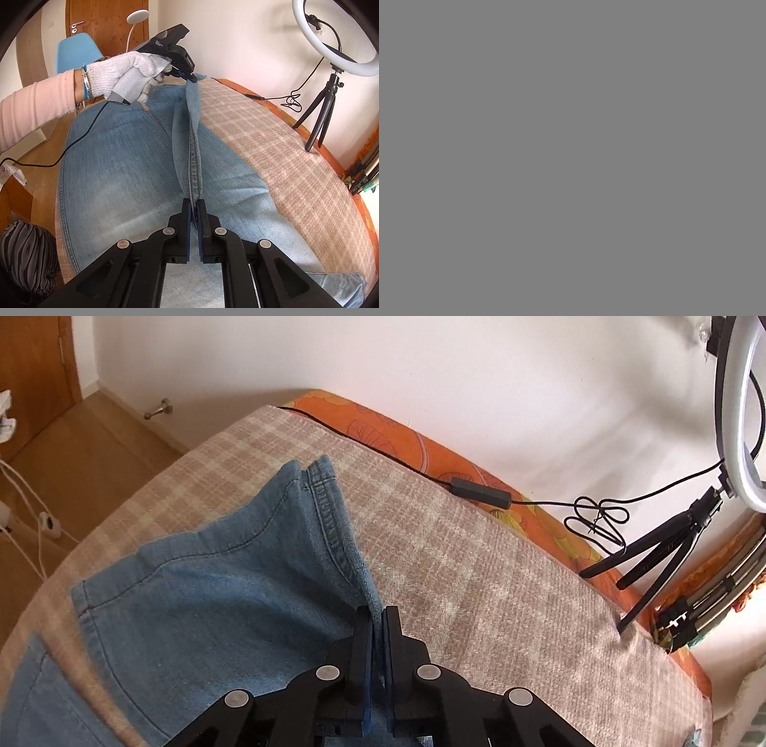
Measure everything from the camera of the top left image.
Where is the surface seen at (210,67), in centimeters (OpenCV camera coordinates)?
(10.7, -52.4, 65.9)

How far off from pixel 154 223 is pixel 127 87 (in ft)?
0.56

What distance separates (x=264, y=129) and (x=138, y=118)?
0.946 ft

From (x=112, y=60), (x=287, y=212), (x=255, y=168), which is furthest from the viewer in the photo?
(x=255, y=168)

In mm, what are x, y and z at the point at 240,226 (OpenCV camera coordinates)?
(59, 74, 156)

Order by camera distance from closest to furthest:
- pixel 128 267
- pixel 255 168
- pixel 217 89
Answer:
pixel 128 267
pixel 255 168
pixel 217 89

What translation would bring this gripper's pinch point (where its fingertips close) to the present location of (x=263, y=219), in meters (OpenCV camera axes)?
(0.089, 0.034, 0.029)

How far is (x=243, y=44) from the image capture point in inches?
16.01

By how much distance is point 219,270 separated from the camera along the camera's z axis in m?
0.12

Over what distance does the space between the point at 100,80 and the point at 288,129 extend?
408 mm

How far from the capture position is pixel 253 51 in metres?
0.39

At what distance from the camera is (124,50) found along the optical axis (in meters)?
1.09

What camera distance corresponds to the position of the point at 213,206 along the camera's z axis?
0.578ft

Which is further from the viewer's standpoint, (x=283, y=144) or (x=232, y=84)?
(x=232, y=84)

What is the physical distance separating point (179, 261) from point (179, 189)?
12.7 cm

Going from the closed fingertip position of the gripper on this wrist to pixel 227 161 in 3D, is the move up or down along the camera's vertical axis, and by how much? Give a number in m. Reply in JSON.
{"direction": "up", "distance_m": 0.041}

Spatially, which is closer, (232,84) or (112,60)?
(112,60)

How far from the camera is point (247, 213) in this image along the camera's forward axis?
165 mm

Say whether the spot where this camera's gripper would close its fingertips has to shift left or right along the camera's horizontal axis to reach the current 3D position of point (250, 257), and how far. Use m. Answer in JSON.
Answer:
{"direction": "right", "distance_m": 0.030}

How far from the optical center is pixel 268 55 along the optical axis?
34.2cm

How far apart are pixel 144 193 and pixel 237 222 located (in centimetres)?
12.2

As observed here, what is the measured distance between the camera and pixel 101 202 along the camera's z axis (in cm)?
16.9

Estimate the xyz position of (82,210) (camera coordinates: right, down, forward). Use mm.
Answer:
(-155, 66, 159)

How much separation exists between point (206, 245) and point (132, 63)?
194 millimetres

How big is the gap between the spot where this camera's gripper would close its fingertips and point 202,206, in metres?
0.03

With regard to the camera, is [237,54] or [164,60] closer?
[164,60]

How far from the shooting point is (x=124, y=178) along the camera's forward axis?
0.20 meters
